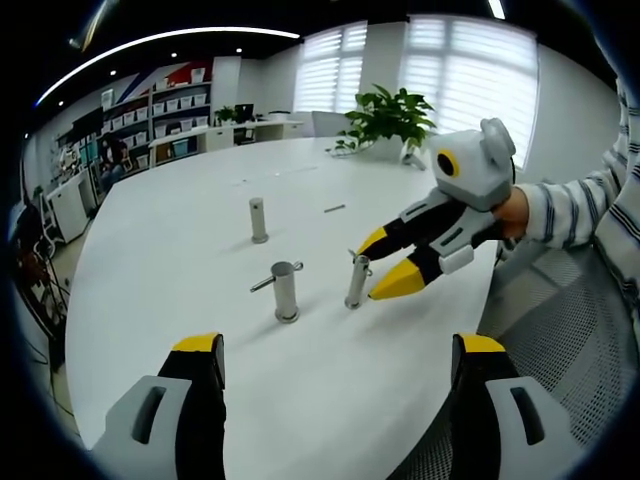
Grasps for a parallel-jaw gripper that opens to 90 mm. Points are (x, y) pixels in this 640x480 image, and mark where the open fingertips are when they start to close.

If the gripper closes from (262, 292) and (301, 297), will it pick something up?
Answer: Yes

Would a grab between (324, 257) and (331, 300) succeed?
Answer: No

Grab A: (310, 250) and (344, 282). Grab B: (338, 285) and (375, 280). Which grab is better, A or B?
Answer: B

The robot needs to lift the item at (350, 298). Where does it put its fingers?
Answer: [[338, 265], [378, 302]]

